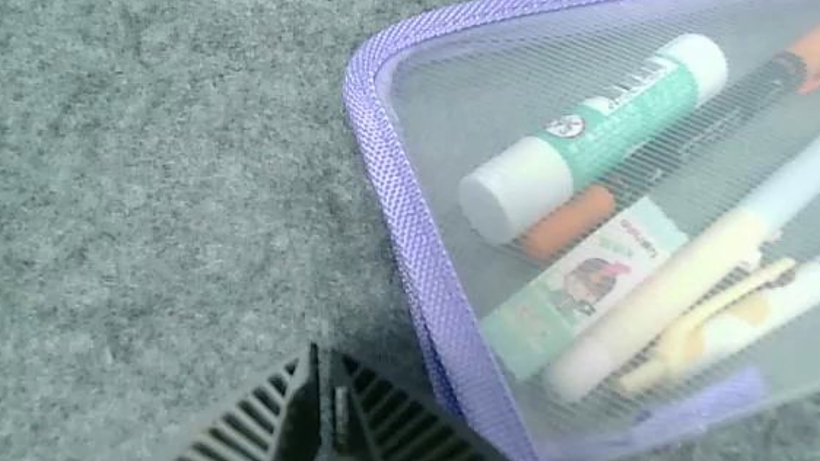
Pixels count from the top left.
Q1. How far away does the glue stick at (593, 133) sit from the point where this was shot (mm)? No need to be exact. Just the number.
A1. 183

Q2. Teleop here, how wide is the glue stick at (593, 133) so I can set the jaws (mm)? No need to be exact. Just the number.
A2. 20

